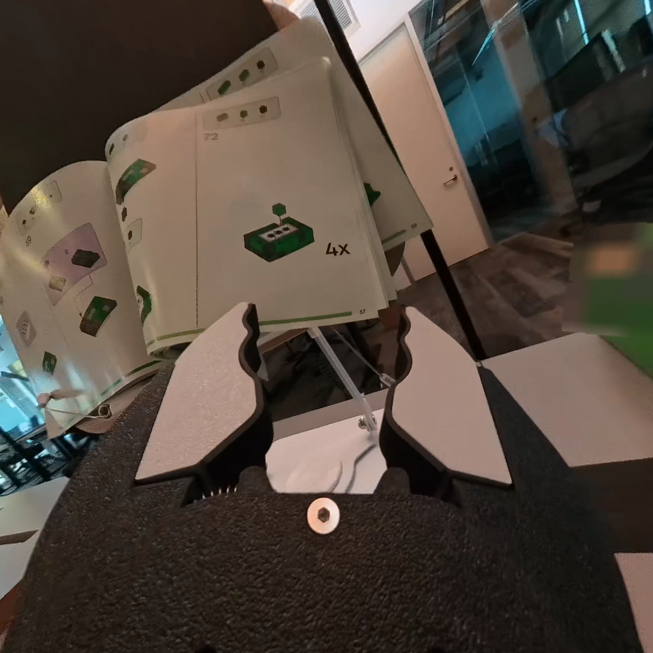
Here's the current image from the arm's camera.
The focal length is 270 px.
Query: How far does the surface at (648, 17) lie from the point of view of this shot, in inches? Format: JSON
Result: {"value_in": 119.3}
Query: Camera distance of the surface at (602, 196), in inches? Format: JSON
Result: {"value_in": 80.3}
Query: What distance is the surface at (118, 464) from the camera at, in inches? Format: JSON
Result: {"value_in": 2.4}
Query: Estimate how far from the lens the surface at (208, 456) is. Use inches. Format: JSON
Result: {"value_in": 2.5}
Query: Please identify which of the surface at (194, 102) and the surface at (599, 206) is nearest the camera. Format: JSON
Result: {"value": "surface at (194, 102)"}
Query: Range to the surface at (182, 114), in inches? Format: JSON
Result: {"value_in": 7.6}
